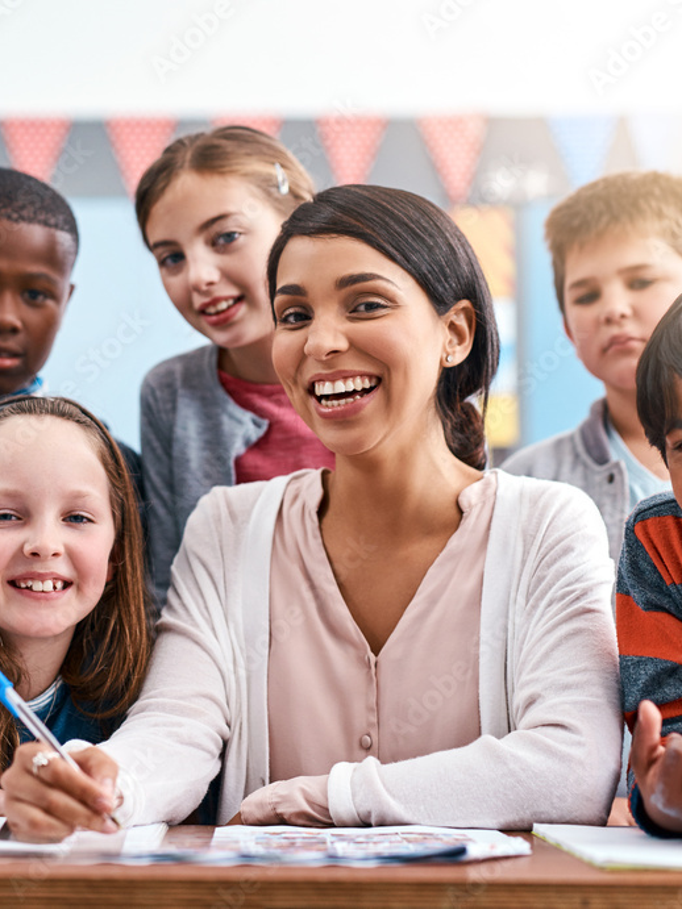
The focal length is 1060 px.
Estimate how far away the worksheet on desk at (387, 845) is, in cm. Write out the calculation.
Edges: (210, 843), (530, 847)
True size ≈ 25.9 cm
Apparent size = √((530 − 210)² + (847 − 843)²) = 320 px
Depth = focal length × true size ÷ apparent size = 1060 × 25.9 ÷ 320 = 85.8 cm
